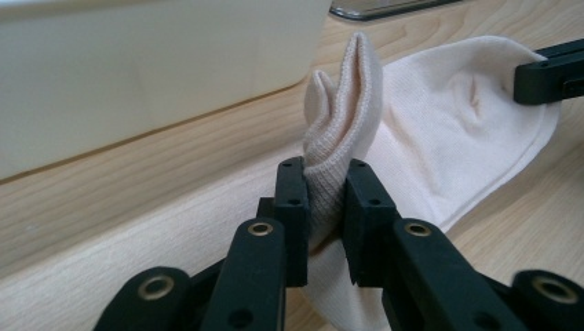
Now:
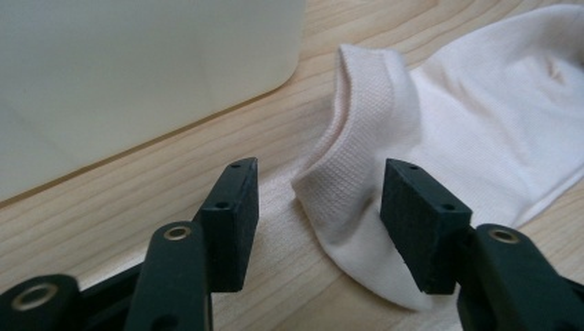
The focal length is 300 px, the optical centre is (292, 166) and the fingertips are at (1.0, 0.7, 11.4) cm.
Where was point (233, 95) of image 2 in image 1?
[265, 86]
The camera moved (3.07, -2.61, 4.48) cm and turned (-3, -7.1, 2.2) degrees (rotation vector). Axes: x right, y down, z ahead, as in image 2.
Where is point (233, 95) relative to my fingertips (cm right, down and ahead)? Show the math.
Match in image 1: (265, 86)
Lens distortion: small
Corrected for the turn = (265, 86) rotated by (3, 7.1, -2.2) degrees = (299, 70)
Parallax in x = 299 - 233 = 66 px
Pixels from centre = 299 - 292 = 7 px
Depth = (focal length * move right - pixels from centre * move ahead) / parallax = (300 * 3.07 - 7 * 4.48) / 66 = (921 - 31.36) / 66 = 889.64 / 66 = 13.5 cm
Right of the camera = (x - centre x) * depth / focal length = (233 - 292) * 13.5 / 300 = -2.7 cm
Down from the camera = (y - centre y) * depth / focal length = (95 - 166) * 13.5 / 300 = -3.2 cm
Offset = (right, down, depth) - fingertips = (-2.7, -3.2, 13.5) - (1.0, 0.7, 11.4) = (-3.7, -3.9, 2.1) cm
Would the fingertips close on that exact spot? no
